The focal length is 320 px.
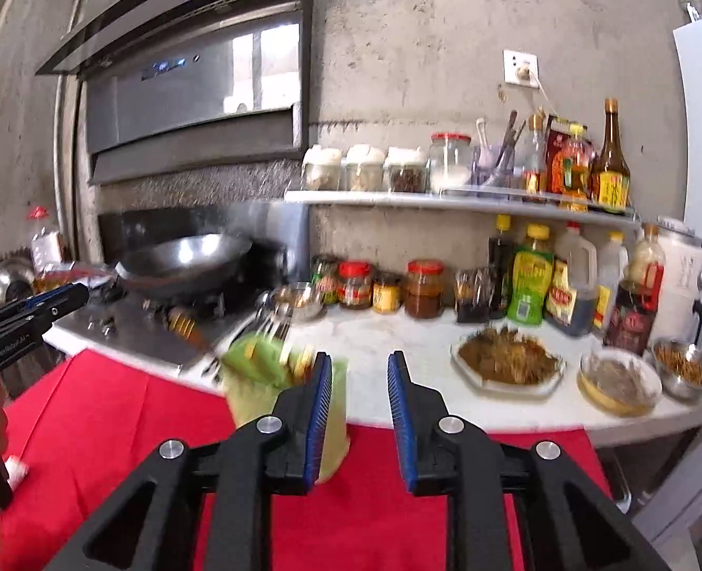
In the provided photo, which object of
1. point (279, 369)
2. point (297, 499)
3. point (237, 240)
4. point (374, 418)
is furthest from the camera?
point (237, 240)

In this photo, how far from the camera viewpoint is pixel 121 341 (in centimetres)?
59.9

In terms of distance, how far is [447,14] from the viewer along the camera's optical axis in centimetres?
54.8

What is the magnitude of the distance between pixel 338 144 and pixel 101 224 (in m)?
1.012

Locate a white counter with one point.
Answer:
[405, 344]

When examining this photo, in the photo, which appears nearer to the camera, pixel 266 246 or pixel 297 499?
pixel 297 499

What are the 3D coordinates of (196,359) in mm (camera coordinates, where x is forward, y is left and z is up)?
(572, 304, -145)

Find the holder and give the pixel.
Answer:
(258, 380)

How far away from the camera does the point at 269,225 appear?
0.842 meters

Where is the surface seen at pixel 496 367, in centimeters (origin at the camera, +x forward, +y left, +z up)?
(50.6, -25.0, -14.2)

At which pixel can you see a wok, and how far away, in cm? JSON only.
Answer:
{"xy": [186, 257], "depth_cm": 82.8}

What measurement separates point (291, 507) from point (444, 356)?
0.411 metres

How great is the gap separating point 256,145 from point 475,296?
651 mm

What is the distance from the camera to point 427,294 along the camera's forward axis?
0.723m

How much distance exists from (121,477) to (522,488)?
0.465 metres

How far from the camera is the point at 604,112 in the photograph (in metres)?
0.531

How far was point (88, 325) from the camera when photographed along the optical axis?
0.647m

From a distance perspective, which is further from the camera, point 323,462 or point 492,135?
point 492,135

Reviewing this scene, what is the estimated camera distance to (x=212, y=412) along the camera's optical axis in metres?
0.441

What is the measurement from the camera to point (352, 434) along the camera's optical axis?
16.25 inches
